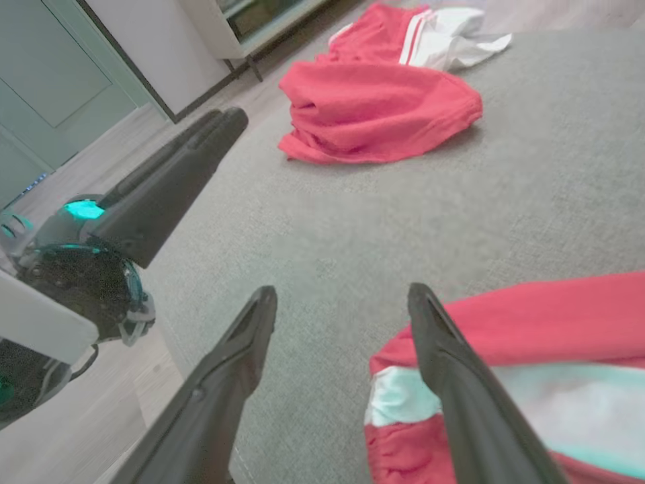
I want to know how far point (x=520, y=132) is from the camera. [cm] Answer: Looks like 24.7 cm.
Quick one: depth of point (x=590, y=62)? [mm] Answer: Roughly 275 mm.
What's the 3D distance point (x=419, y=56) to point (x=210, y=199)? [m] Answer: Straight line: 0.307 m.
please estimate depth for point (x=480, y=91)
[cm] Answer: Point (x=480, y=91) sits about 31.1 cm away.
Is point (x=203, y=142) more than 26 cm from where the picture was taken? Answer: no
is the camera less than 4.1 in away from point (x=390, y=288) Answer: no
